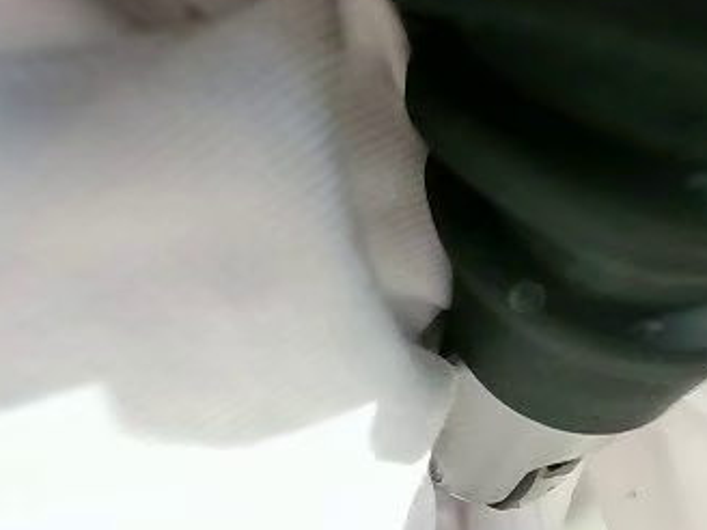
The spot at (296, 76) lies at roughly 6.3 cm from the camera.
From the viewpoint of this photo, the spot at (335, 386) is 6.6 cm away.
Along the camera's viewing axis, the spot at (585, 194) is 5.5 cm out.
Measured from the camera, the spot at (451, 250) is 6.4 cm away.
In this image, the depth of the spot at (602, 384) is roughly 7.0 cm.
The spot at (296, 76) and the spot at (395, 210) sit about 1.5 cm from each other.
The photo places the spot at (395, 210) at a depth of 6.6 cm.
